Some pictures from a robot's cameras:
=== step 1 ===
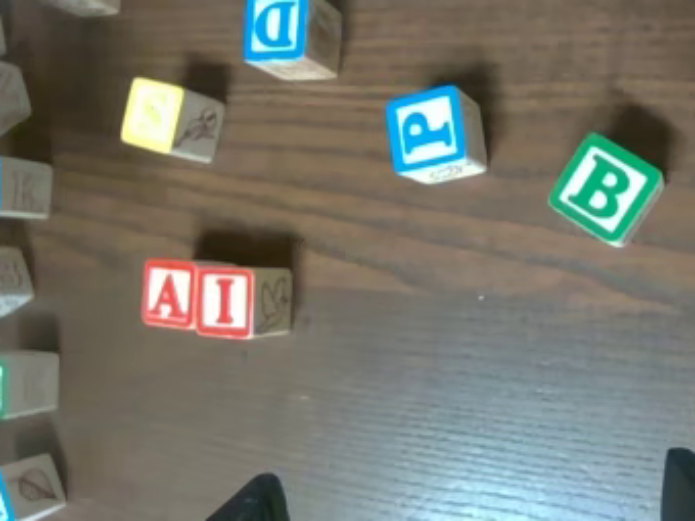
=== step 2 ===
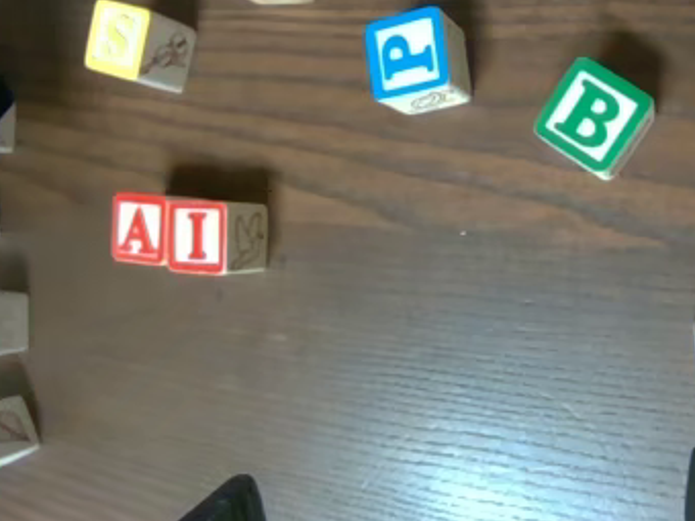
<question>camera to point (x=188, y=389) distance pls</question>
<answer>approx. 33.1 centimeters</answer>
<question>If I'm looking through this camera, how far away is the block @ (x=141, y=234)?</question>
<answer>approx. 30.0 centimeters</answer>
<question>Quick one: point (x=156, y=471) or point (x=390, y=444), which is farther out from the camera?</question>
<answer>point (x=156, y=471)</answer>
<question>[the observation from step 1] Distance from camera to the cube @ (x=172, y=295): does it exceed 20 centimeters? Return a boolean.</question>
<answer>true</answer>
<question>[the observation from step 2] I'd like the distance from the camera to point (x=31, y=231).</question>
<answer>approx. 37.2 centimeters</answer>
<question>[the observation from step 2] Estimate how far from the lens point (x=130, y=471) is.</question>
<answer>approx. 35.0 centimeters</answer>
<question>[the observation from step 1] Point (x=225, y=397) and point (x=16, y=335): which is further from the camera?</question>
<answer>point (x=16, y=335)</answer>
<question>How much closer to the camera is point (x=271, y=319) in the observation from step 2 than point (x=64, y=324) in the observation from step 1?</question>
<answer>7.5 centimeters</answer>
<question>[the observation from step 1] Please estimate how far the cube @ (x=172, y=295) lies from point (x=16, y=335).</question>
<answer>approx. 14.1 centimeters</answer>
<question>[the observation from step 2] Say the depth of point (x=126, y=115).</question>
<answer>approx. 34.1 centimeters</answer>
